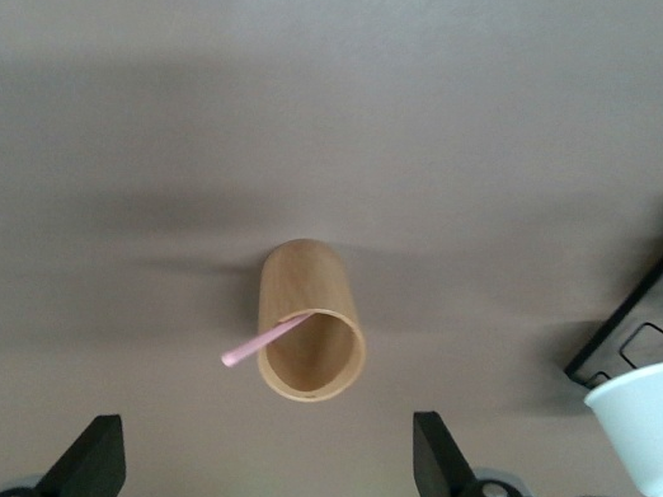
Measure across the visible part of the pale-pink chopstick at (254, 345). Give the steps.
True span ~ 7.0 cm
Endpoints: (222, 363), (311, 314)
Apparent span = sqrt((311 - 222)**2 + (363 - 314)**2) = 102 px
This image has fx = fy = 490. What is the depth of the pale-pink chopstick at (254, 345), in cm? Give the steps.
Depth = focal length * true span / apparent span = 490 * 7.0 / 102 = 33.6 cm
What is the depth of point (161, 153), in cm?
41.7
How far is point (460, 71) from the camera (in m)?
0.400
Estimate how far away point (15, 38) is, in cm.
37.6
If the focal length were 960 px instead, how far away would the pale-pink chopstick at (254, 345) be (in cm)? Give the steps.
Depth = focal length * true span / apparent span = 960 * 7.0 / 102 = 65.9 cm
